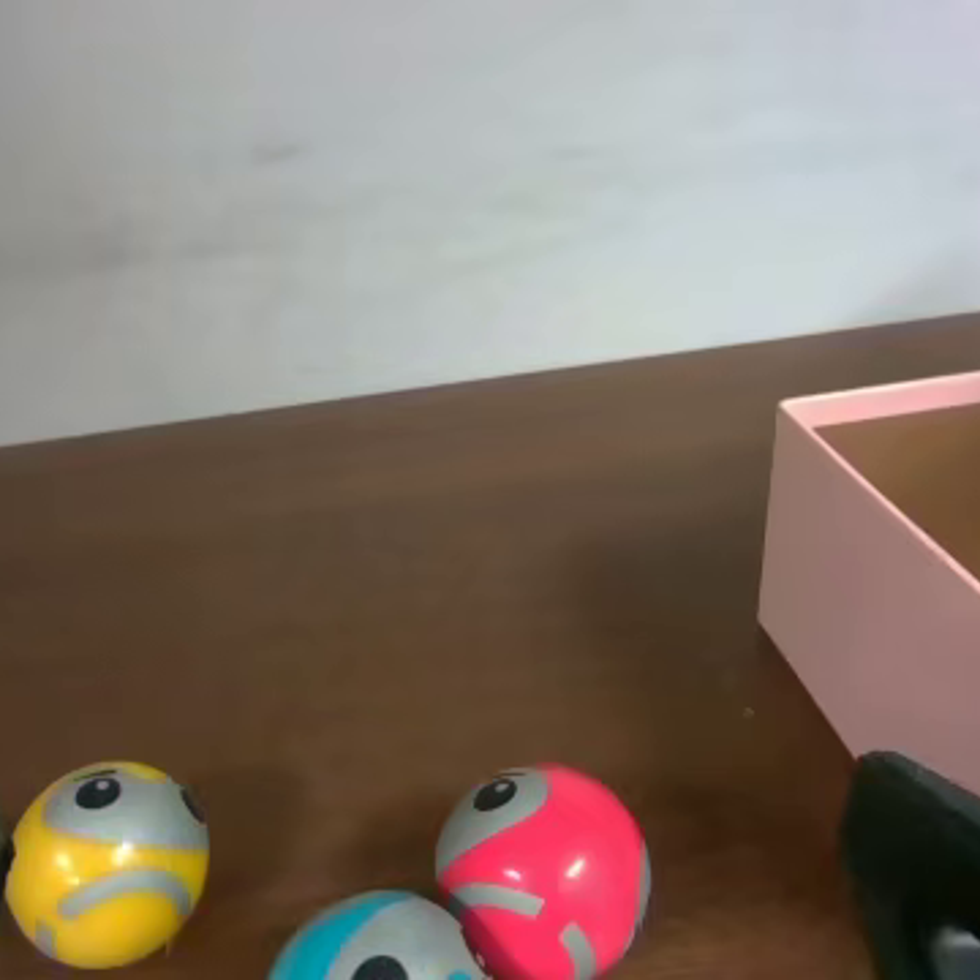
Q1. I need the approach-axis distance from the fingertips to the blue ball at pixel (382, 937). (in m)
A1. 0.067 metres.

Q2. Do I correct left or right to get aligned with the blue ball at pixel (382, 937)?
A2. Left.

